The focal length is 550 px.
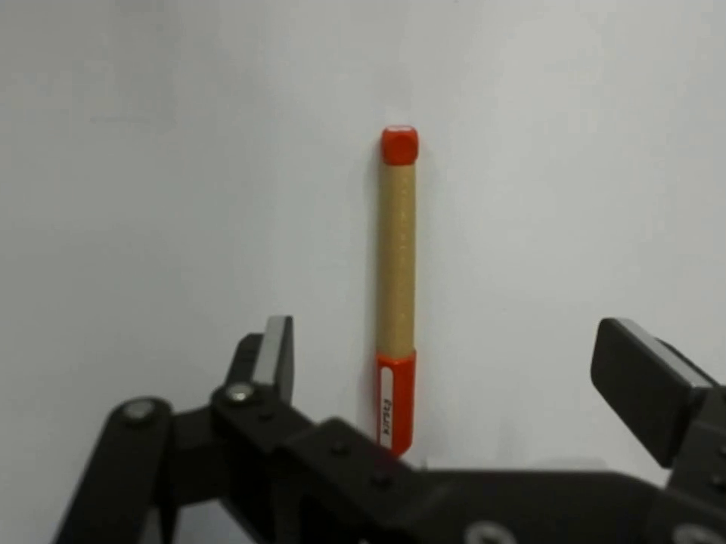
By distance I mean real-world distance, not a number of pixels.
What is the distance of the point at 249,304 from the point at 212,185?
0.159 ft

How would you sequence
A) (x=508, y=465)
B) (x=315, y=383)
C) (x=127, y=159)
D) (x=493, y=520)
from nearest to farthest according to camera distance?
(x=493, y=520) → (x=127, y=159) → (x=315, y=383) → (x=508, y=465)

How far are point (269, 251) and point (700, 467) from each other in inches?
5.86

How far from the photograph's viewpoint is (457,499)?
8.0cm

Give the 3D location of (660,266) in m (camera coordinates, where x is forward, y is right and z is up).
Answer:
(0.217, 0.113, 0.002)

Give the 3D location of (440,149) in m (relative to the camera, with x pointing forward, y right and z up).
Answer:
(0.193, 0.027, 0.042)

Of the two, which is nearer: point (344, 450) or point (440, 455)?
point (344, 450)

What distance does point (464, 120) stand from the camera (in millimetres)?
190

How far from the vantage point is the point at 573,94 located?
0.620 feet

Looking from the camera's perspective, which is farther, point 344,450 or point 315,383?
point 315,383

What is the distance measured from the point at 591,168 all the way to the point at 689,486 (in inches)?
5.38

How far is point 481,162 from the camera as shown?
0.643 feet

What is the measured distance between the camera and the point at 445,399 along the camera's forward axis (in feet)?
0.78

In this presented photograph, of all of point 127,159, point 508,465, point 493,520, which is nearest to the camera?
point 493,520

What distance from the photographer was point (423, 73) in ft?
0.60

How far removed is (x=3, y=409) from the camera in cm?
22.6

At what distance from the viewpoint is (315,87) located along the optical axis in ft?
0.60

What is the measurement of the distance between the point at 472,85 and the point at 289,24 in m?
0.06

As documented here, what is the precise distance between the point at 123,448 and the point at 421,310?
0.14 metres

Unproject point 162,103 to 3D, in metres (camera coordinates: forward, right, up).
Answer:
(0.181, -0.066, 0.056)

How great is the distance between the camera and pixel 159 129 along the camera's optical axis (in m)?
0.18

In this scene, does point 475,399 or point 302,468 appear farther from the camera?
point 475,399

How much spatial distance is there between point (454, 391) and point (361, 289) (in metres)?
0.06
